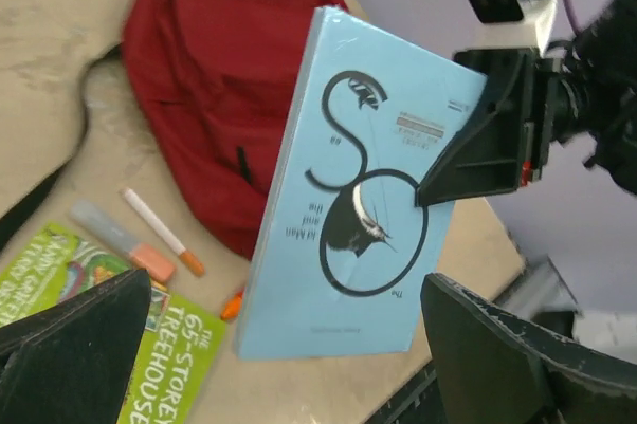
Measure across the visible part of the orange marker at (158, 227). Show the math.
Actual span ≈ 12.2 cm
Edge pixels: (123, 189), (203, 274)
Span in pixels = √((203 - 123)² + (274 - 189)²) = 117 px
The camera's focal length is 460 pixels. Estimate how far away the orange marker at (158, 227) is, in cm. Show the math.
Depth = focal length × actual span / span in pixels = 460 × 12.2 / 117 = 48.0 cm
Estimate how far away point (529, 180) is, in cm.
34.0
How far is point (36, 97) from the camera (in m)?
0.48
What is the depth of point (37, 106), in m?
0.47
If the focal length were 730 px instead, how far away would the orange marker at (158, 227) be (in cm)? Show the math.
Depth = focal length × actual span / span in pixels = 730 × 12.2 / 117 = 76.1 cm
